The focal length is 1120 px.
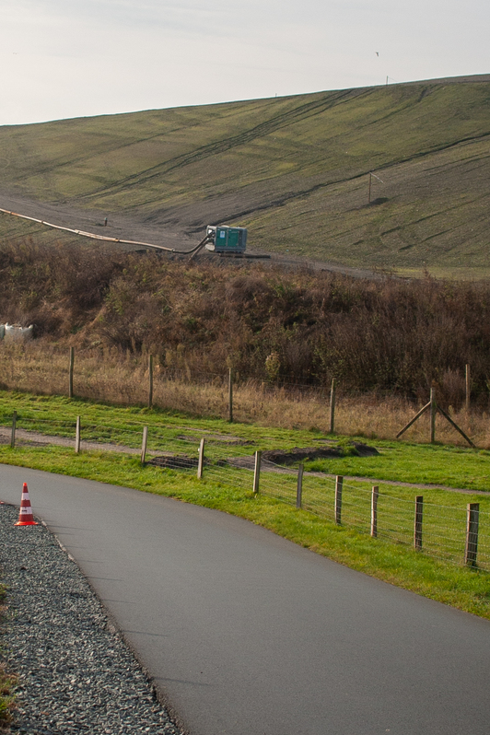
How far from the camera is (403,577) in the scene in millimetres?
16105

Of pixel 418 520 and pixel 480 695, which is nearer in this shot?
pixel 480 695

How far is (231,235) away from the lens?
63209mm

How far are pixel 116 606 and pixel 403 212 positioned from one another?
61966 millimetres

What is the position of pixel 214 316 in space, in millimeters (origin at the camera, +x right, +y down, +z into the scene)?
(-1418, -2280, 49634)

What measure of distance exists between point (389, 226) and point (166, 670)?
61.0 metres

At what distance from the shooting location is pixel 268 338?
46923 millimetres

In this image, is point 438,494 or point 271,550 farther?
point 438,494

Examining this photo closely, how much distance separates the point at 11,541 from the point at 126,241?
50819 mm

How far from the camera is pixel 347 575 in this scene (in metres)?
16.3

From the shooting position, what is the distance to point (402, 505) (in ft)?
75.6

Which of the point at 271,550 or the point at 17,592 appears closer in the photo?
the point at 17,592

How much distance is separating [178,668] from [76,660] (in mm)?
984

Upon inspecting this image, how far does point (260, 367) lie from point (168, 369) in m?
3.68

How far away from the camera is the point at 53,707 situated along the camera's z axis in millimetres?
9265

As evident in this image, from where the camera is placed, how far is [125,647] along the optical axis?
37.8 feet

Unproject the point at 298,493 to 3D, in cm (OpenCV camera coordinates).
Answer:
(102, 245, 2214)

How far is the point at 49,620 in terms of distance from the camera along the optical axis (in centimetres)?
1241

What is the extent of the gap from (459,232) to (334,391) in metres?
31.7

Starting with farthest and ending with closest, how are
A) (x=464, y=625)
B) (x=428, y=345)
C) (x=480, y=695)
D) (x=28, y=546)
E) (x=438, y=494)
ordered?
(x=428, y=345) > (x=438, y=494) > (x=28, y=546) > (x=464, y=625) > (x=480, y=695)

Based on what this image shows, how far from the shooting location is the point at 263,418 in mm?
37138

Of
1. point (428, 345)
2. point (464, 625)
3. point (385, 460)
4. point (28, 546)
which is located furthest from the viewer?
point (428, 345)

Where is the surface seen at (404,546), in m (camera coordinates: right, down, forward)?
(2.49, 2.83, 18.12)
